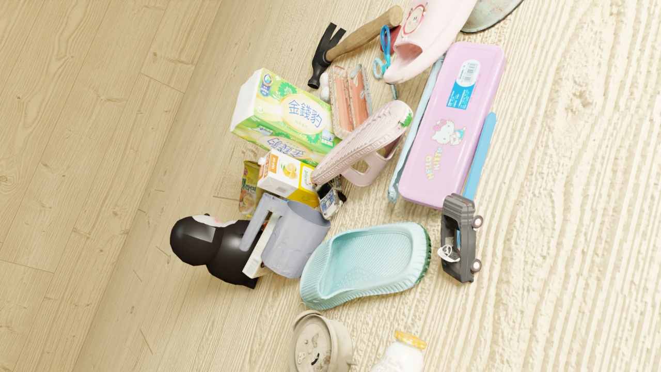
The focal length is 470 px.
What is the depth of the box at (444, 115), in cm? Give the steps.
Edge pixels: (482, 44), (421, 205)
True size: about 22.0 cm
Size in the image = sqrt((482 - 421)^2 + (205 - 44)^2) = 172 px
Distance = focal length * true size / size in the image = 470 * 22.0 / 172 = 60.1 cm
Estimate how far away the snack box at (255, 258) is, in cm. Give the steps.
Edge pixels: (273, 195), (253, 278)
True size: about 15.4 cm
Size in the image = sqrt((273 - 253)^2 + (278 - 195)^2) = 85 px
Distance = focal length * true size / size in the image = 470 * 15.4 / 85 = 85.2 cm
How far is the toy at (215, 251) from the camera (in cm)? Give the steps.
Edge pixels: (169, 237), (259, 237)
True size: about 17.8 cm
Size in the image = 259 - 169 = 90 px
Distance = focal length * true size / size in the image = 470 * 17.8 / 90 = 93.0 cm
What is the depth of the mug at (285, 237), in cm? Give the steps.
Edge pixels: (303, 203), (266, 266)
True size: about 12.1 cm
Size in the image = sqrt((303 - 266)^2 + (266 - 203)^2) = 73 px
Distance = focal length * true size / size in the image = 470 * 12.1 / 73 = 77.9 cm
